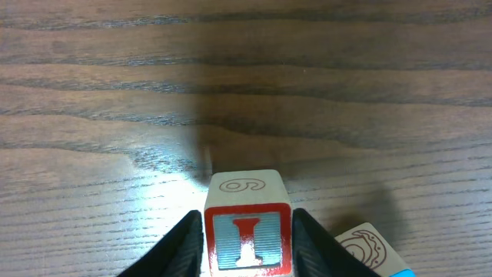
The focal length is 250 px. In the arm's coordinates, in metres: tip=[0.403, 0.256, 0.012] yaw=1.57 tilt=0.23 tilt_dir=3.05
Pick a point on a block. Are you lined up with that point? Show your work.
Block: at (248, 210)
Spot straight below the gripper: (243, 229)
Gap right in the image ≈ 0.001 m
Gap up in the image ≈ 0.013 m
Image right, in the arm's axes = (cos(yaw), sin(yaw)) = (cos(1.57), sin(1.57)) = (0.001, 1.000)
Image up, in the arm's axes = (-sin(yaw), cos(yaw)) = (-1.000, 0.001)
Move = gap right × image right + gap up × image up = 0.001 × (0.001, 1.000) + 0.013 × (-1.000, 0.001) = (-0.013, 0.001) m
Target = tip + move = (0.403, 0.256) + (-0.013, 0.001) = (0.390, 0.257) m
Distance to move = √((-0.013)² + 0.001²) = 0.013 m
Lined up (within 0.02 m)? 0.013 < 0.02, so yes
